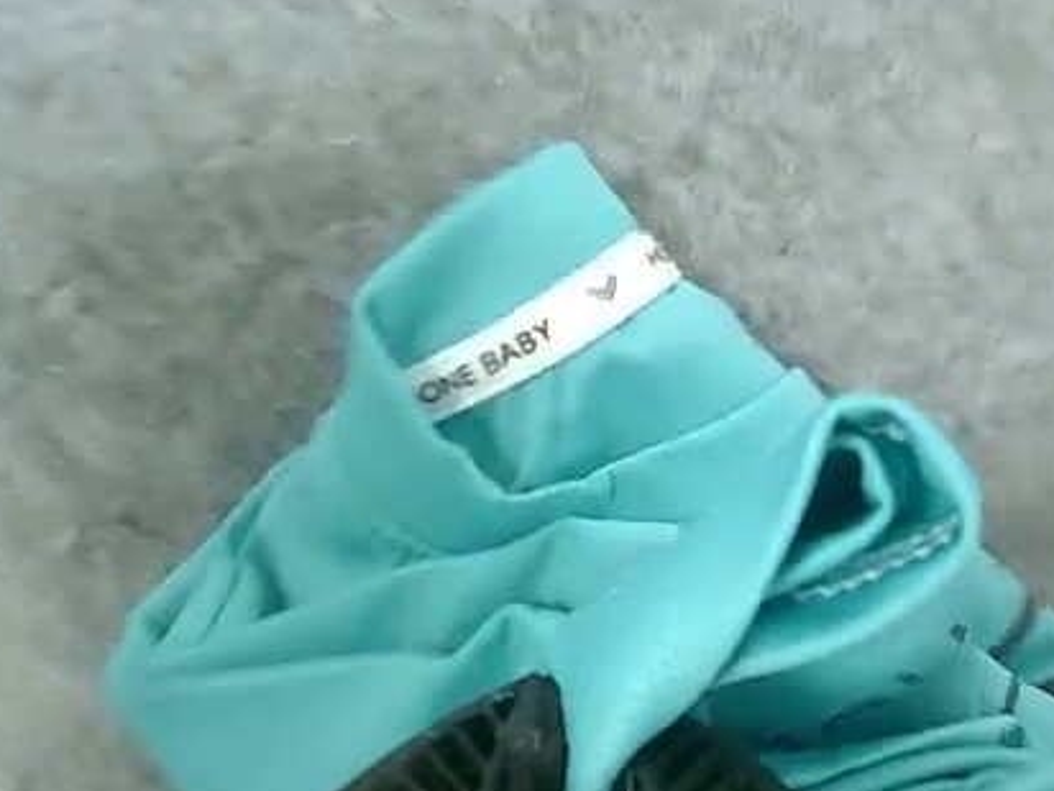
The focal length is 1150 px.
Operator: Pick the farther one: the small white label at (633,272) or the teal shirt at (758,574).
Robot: The small white label is more distant.
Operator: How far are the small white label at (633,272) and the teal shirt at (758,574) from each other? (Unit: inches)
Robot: Close to 2.6 inches.
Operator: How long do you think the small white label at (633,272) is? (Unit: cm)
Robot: Estimated 4.3 centimeters.
